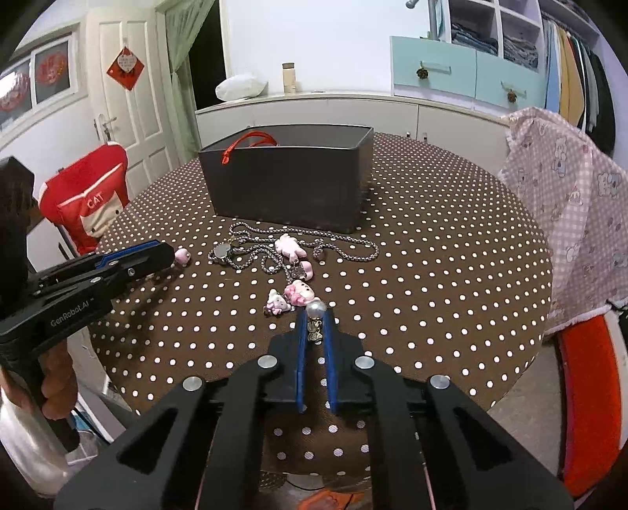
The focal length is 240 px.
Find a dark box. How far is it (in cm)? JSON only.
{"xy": [313, 181], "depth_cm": 16.8}
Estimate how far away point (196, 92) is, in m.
1.842
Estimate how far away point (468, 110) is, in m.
0.672
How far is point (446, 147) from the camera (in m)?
0.804
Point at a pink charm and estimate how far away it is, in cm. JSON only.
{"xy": [299, 293], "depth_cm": 13.8}
